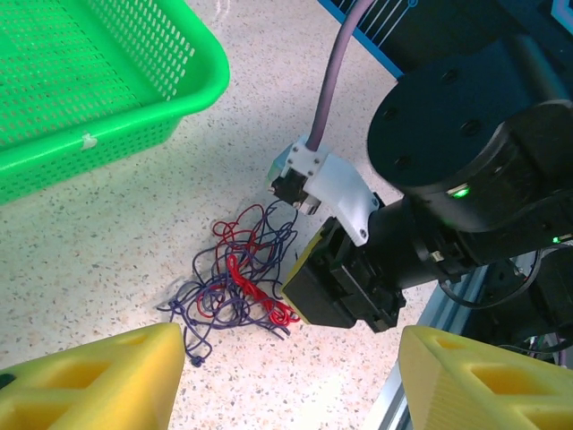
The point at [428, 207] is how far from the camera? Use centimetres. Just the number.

14.8

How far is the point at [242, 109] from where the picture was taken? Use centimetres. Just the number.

42.5

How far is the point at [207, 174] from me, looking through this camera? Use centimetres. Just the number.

36.0

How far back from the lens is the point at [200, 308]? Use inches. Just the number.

11.5

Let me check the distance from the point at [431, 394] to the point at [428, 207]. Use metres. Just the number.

0.090

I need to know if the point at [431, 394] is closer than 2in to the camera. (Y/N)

N

